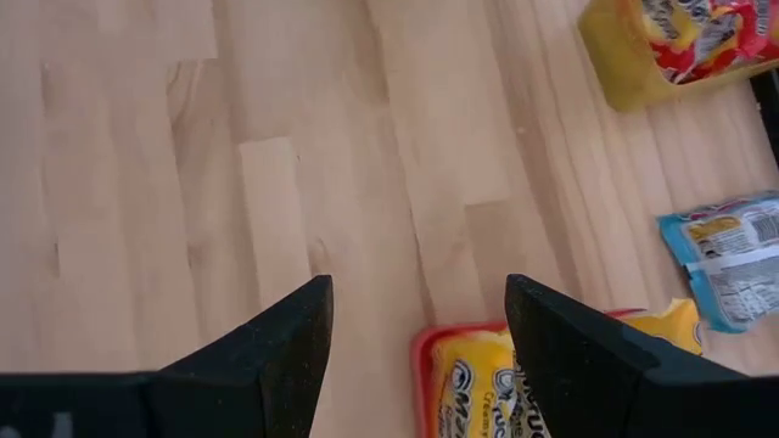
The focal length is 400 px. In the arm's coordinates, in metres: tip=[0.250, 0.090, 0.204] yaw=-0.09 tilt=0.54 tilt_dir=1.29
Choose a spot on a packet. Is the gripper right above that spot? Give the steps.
Packet: pixel (721, 236)
Spot straight below the gripper: (368, 288)
Gap right in the picture ≈ 0.308 m
Gap up in the picture ≈ 0.047 m
Picture right, in the arm's axes = (cos(yaw), sin(yaw)) = (cos(-0.09), sin(-0.09)) = (0.996, -0.090)
Picture up, in the arm's axes = (-sin(yaw), cos(yaw)) = (0.090, 0.996)
Move = gap right · picture right + gap up · picture up = 0.308 · (0.996, -0.090) + 0.047 · (0.090, 0.996) = (0.311, 0.019) m
New position = tip + move = (0.250, 0.090) + (0.311, 0.019) = (0.561, 0.109) m
Length of the move = √(0.311² + 0.019²) = 0.312 m
Lined up (within 0.02 m)? 0.312 ≥ 0.02, so no
